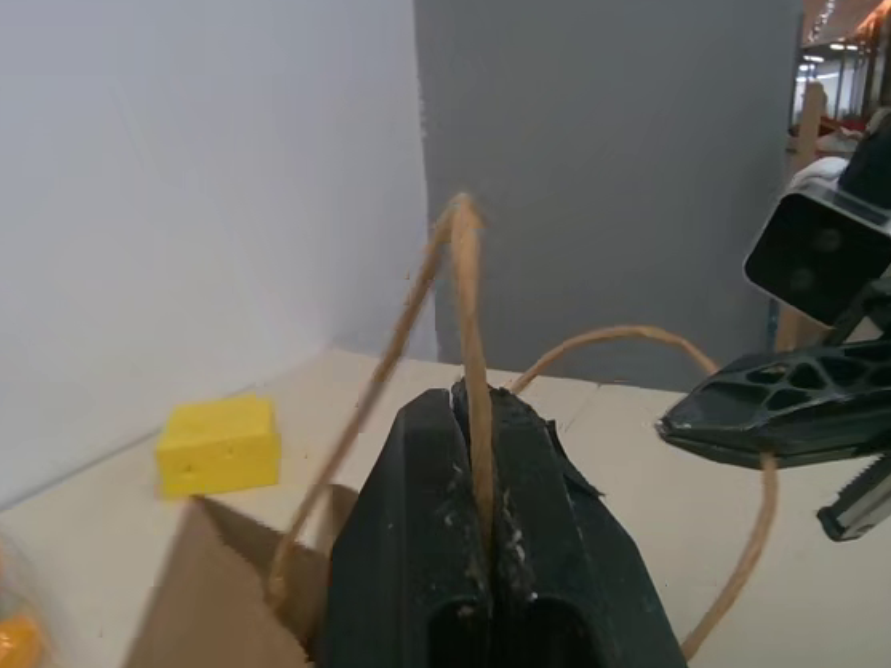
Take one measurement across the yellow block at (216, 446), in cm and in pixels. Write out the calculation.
Physical size ≈ 9.8 cm
Edge pixels: (158, 455), (276, 437)
Size in the image = √((276 - 158)² + (455 - 437)²) = 119 px
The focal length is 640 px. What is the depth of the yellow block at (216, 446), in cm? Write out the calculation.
Depth = focal length × physical size / size in the image = 640 × 9.8 / 119 = 52.7 cm
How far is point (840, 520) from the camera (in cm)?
16.5
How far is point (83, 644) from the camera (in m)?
0.382
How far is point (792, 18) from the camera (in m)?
0.836
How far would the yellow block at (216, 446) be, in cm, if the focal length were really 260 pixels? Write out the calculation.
Depth = focal length × physical size / size in the image = 260 × 9.8 / 119 = 21.4 cm
